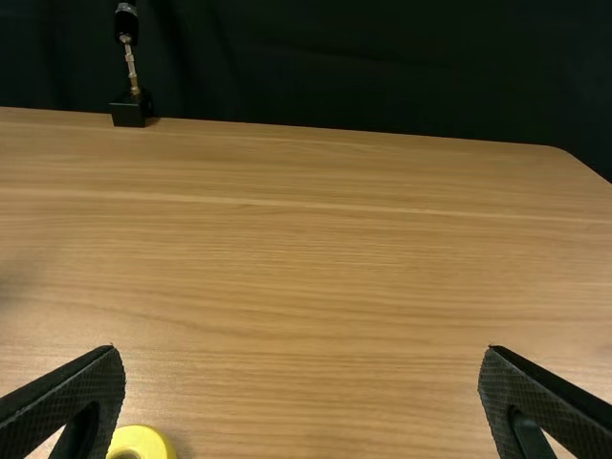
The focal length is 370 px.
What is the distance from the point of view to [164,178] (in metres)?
0.442

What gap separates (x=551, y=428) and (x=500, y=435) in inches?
0.77

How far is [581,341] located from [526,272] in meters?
0.080

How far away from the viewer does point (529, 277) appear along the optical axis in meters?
0.347

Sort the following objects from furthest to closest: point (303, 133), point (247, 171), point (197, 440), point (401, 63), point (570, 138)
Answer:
point (570, 138) > point (401, 63) > point (303, 133) > point (247, 171) > point (197, 440)

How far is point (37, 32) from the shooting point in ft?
2.088

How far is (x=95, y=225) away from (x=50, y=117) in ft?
1.042

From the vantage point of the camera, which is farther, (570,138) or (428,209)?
(570,138)

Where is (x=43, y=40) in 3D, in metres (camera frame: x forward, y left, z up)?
(0.644, 0.450, 0.335)

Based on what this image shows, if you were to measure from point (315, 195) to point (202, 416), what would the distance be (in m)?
0.273

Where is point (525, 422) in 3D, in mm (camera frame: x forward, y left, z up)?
(80, -49, -42)

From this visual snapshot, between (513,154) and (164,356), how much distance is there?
22.64 inches

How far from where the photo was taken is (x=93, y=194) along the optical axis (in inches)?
15.83

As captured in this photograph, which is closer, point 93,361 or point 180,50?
point 93,361

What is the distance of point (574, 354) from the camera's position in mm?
280

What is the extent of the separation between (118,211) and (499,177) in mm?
486

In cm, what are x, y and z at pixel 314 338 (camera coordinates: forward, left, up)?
(27.5, -1.0, -7.9)

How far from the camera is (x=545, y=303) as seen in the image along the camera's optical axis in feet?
1.051

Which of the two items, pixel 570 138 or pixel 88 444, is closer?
pixel 88 444

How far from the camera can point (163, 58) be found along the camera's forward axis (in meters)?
0.658

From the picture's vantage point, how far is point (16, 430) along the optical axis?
62mm

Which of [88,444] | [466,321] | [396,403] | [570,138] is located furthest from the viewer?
[570,138]

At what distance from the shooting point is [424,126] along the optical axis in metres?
0.687
